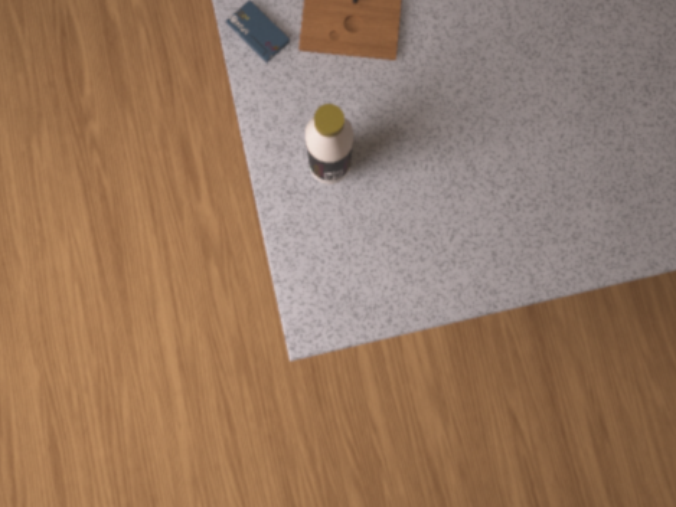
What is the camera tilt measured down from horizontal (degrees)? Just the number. 81
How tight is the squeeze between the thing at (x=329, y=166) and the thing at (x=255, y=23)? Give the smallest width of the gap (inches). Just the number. 4.9
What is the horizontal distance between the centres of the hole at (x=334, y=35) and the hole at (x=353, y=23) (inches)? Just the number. 1.1
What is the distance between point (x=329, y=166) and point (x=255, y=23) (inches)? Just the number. 9.1
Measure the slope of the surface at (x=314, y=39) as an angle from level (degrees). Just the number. 0
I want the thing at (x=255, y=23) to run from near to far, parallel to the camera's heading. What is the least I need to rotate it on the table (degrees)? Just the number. 47
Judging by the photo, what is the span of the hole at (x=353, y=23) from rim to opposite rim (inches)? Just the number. 0.9
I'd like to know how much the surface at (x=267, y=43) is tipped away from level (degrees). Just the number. 0
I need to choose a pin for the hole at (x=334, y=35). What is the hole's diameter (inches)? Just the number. 0.5
